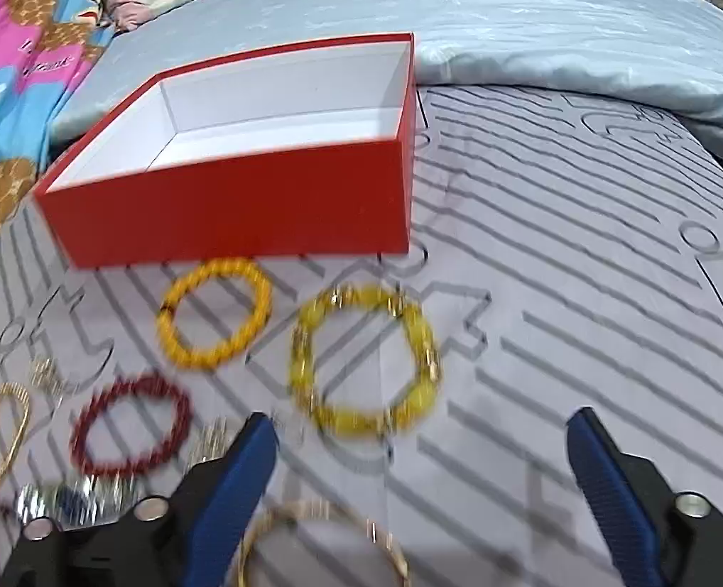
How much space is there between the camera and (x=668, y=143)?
281mm

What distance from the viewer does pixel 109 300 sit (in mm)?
236

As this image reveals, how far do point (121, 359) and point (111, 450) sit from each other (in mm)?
51

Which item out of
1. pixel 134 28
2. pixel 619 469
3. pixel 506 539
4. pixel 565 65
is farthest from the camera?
pixel 134 28

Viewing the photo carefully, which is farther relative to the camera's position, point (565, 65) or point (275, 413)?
point (565, 65)

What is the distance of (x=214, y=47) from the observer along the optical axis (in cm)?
44.8

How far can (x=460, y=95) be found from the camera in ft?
1.130

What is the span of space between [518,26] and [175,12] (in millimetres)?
721

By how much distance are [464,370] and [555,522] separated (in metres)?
0.072

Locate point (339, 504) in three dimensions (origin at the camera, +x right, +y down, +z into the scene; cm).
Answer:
(-1.0, 7.6, 14.8)

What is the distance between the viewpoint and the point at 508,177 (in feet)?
0.843

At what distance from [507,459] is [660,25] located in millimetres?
692

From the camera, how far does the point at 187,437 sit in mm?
173

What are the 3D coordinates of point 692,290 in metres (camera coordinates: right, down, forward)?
(0.169, -0.003, 0.180)

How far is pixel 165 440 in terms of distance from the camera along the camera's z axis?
0.172 m

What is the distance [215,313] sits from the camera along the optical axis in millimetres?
217

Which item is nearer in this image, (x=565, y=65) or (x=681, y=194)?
(x=681, y=194)

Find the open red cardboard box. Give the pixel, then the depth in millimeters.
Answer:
(237, 202), 207 millimeters
